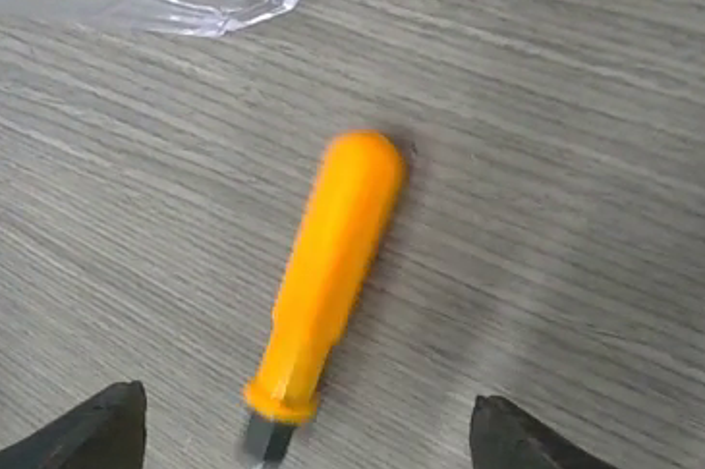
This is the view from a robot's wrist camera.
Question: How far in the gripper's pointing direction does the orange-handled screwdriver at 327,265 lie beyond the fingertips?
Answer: 0.042 metres.

